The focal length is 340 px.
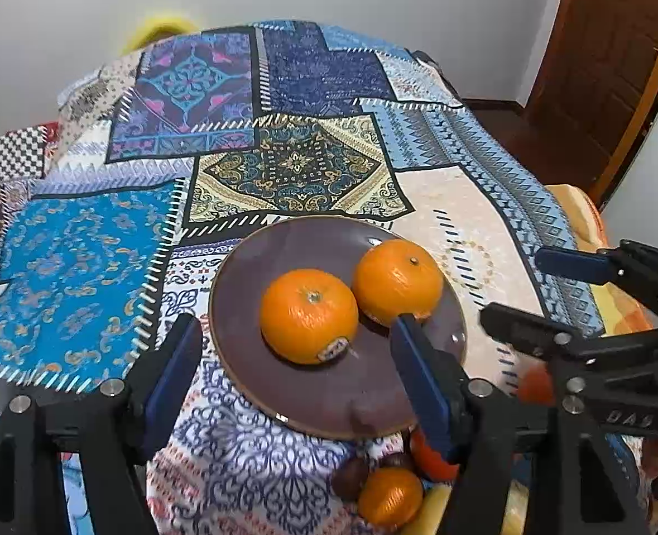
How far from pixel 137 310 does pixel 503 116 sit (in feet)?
7.716

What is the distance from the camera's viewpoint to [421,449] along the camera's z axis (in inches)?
7.04

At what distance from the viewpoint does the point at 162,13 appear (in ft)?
2.871

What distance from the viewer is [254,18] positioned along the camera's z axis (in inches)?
40.94

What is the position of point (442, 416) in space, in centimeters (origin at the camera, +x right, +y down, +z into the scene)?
(2.8, 3.6, 7.4)

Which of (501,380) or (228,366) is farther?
(501,380)

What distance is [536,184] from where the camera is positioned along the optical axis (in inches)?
14.17

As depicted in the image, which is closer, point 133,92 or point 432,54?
point 133,92

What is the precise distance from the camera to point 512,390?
236mm

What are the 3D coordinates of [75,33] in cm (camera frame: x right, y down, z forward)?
(-91.4, -83.2, 76.4)

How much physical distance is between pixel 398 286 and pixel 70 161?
41.5 cm

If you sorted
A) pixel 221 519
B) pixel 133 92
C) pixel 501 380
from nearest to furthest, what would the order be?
pixel 221 519 < pixel 501 380 < pixel 133 92

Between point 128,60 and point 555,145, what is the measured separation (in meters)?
2.190

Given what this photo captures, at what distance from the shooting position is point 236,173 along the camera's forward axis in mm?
370

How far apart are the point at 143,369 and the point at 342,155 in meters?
0.361

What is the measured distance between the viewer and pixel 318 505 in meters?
0.168

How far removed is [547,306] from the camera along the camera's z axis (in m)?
0.282

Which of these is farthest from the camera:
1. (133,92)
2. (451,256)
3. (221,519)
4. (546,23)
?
(546,23)

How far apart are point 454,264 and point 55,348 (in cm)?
35.4

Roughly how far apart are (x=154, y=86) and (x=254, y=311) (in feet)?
1.242

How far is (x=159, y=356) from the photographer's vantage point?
0.087 m

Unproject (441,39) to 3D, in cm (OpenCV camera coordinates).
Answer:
(60.1, -112.0, 138.3)

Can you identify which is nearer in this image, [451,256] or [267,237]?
[267,237]
